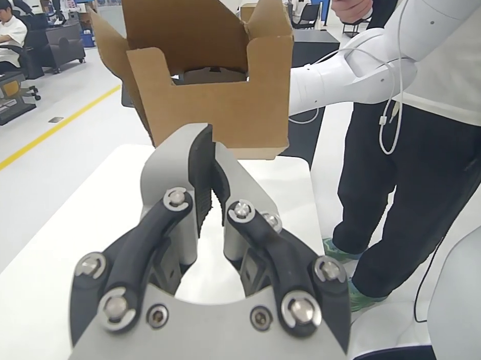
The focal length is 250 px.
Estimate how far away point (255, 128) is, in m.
0.151
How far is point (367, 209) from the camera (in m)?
0.885
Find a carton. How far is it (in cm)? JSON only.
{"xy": [211, 56], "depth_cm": 17.0}
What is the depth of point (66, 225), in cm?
53.9
